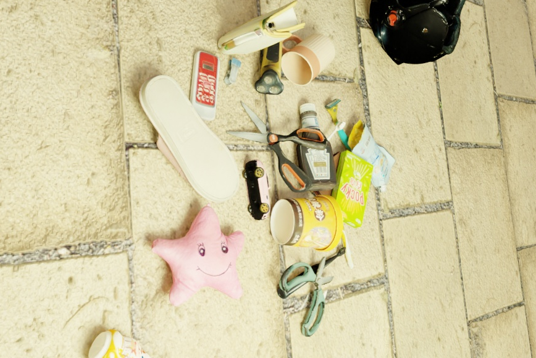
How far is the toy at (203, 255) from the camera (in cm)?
101.7
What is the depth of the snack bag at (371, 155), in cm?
138.8
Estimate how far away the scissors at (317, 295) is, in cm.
117.1
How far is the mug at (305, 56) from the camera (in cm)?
127.3
